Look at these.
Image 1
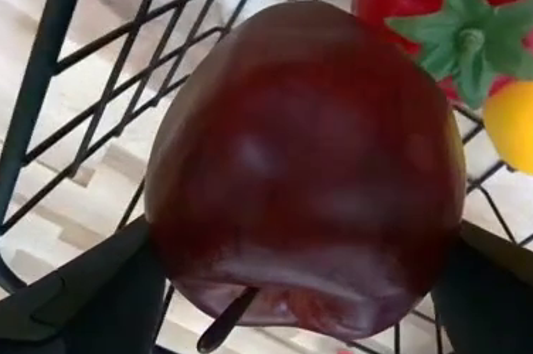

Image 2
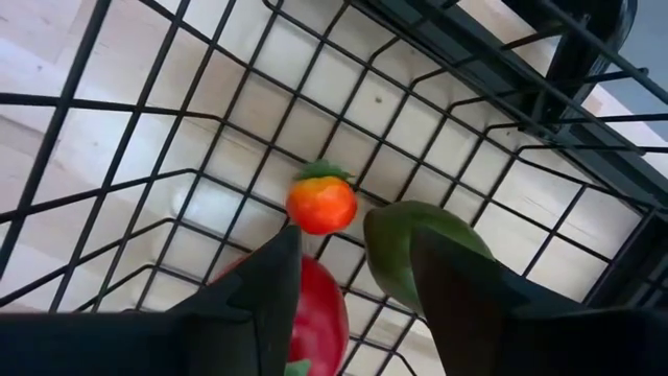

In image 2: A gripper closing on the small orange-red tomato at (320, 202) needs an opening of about 3 centimeters.
